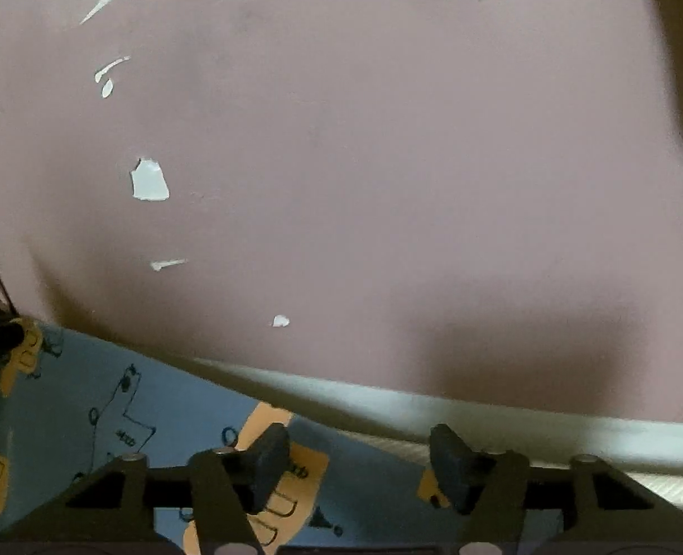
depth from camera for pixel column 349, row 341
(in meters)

It's 0.207 meters away.

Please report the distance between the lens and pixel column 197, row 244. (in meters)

Estimated at 0.207 meters.

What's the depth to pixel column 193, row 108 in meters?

Its depth is about 0.156 meters.

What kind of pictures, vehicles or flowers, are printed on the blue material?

vehicles

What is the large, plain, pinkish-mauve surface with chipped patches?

a painted wall

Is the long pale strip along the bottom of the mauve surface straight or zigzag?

straight

